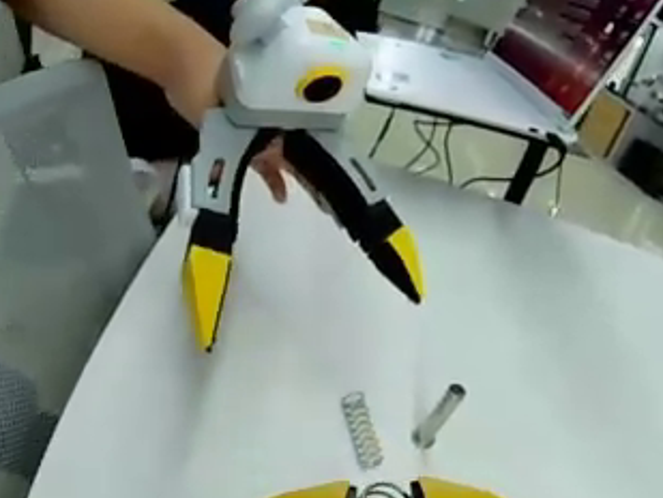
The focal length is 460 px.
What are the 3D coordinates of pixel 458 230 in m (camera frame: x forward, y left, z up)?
(0.536, -0.153, 0.023)

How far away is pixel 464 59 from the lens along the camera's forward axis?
0.698 meters

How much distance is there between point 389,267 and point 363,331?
8.7cm

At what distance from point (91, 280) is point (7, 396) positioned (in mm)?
115

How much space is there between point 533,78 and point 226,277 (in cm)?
54.8

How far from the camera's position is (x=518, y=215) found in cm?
62.3

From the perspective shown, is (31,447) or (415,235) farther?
(415,235)

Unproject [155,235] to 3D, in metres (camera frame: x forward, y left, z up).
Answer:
(0.403, 0.165, 0.015)

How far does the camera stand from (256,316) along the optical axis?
344 mm

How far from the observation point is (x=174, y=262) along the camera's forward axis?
14.61 inches

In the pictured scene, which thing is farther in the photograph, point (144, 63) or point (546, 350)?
point (546, 350)

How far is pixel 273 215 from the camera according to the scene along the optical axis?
0.463 m

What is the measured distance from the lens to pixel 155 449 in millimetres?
235

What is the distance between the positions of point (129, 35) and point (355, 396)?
287 mm

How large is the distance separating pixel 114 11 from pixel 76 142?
104 mm

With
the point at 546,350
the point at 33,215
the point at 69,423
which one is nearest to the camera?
the point at 69,423

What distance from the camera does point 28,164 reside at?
10.03 inches

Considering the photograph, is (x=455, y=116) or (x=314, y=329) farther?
(x=455, y=116)

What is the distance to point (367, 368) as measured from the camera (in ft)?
1.075

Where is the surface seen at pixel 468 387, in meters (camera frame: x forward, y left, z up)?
(0.333, -0.107, -0.108)

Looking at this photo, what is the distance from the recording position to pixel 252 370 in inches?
11.89

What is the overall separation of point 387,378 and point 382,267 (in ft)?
0.292

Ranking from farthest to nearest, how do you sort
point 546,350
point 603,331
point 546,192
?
point 546,192 > point 603,331 > point 546,350
